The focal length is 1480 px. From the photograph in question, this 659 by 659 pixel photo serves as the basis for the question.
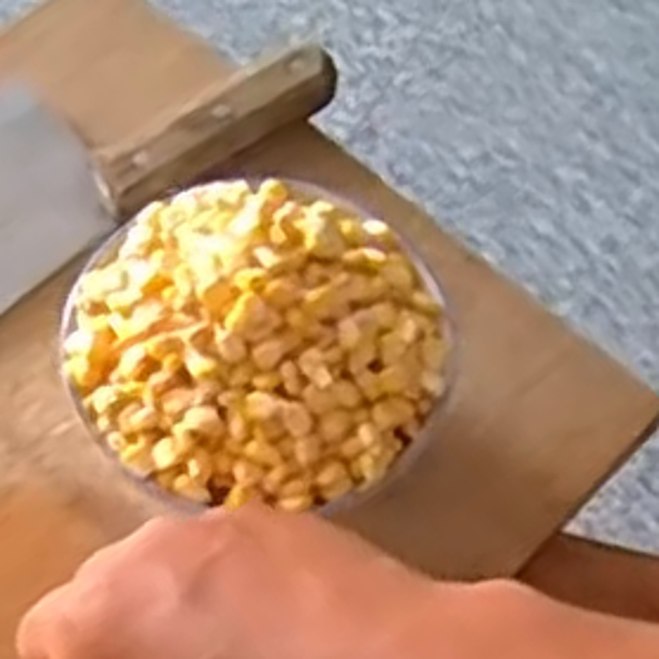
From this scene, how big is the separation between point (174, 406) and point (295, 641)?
107mm

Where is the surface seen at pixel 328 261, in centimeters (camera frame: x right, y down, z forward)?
(-0.1, -2.1, 45.9)

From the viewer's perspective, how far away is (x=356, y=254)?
468 mm

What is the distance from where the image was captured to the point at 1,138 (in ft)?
1.82

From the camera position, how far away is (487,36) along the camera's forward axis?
1.07 meters

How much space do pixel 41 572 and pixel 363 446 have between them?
0.13 metres

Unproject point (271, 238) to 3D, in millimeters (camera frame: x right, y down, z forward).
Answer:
(-18, -28, 452)

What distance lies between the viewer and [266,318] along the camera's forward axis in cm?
43.8

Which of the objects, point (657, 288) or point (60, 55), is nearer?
point (60, 55)

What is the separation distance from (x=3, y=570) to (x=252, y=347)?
12.6 cm

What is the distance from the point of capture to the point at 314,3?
3.526ft

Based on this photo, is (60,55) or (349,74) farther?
(349,74)

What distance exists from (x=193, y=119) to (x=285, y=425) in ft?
0.51

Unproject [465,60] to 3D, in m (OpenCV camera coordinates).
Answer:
(0.095, -0.189, 1.057)

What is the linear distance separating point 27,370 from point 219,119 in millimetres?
116

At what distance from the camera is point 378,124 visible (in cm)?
103.0

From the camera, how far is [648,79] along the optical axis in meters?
1.06

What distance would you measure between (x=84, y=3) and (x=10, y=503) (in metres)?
0.21

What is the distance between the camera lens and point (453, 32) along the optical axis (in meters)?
1.07

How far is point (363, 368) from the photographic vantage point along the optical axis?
0.45 meters
